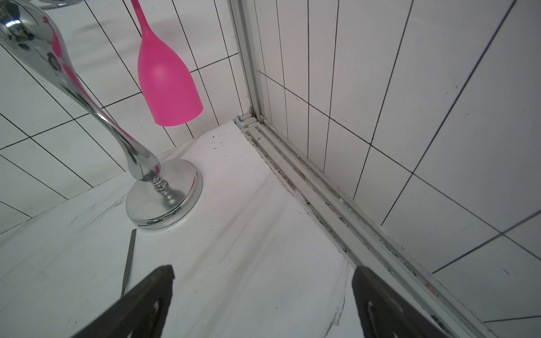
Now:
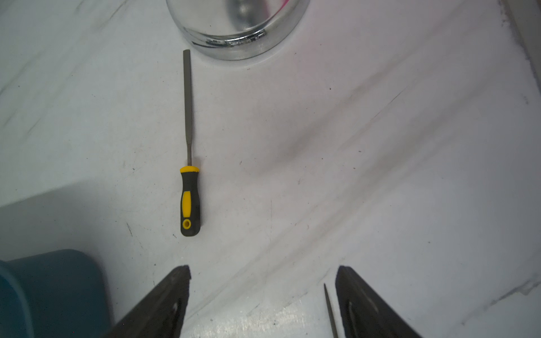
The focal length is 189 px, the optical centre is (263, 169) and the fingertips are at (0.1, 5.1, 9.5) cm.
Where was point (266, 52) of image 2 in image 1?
[180, 219]
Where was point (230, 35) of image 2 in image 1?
[162, 215]
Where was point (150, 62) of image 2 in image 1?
[109, 242]
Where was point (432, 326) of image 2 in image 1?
out of view
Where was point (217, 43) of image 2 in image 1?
[153, 221]
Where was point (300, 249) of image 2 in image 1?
out of view
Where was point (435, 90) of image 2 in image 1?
[261, 218]
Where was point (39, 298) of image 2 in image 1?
out of view
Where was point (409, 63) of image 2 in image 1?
[248, 209]
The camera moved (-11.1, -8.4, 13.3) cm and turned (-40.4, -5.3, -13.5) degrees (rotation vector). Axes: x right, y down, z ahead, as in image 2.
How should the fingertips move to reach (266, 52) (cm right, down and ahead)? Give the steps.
Same point in image 1: (180, 219)
Lens distortion: small
Without the rotation = (180, 219) rotated by (40.4, 5.3, 13.5) degrees = (200, 59)
Disparity in x = 200 − 266 = -66 px
Pixels from centre = 200 − 263 = -63 px
Depth = (focal length × move right − pixels from centre × move ahead) / disparity = (189 × (-11.1) − (-63) × 13.3) / (-66) = (-2097.9 − (-837.9)) / (-66) = -1260 / (-66) = 19.1 cm
Right of the camera ≈ 0.3 cm
Down from the camera ≈ -11.0 cm
From the fingertips = (right, down, depth) − fingertips = (0.3, -11.0, 19.1) − (0.1, 5.1, 9.5) = (0.2, -16.1, 9.6) cm
Would the fingertips close on that exact spot? no
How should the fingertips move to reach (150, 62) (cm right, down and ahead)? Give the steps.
Same point in image 1: (109, 242)
Lens distortion: small, but non-square pixels can throw off triangulation
Depth ≈ 20.7 cm
Right of the camera ≈ -12.4 cm
Down from the camera ≈ -10.9 cm
From the fingertips = (right, down, depth) − fingertips = (-12.4, -10.9, 20.7) − (0.1, 5.1, 9.5) = (-12.5, -16.0, 11.2) cm
Would the fingertips close on that exact spot? no
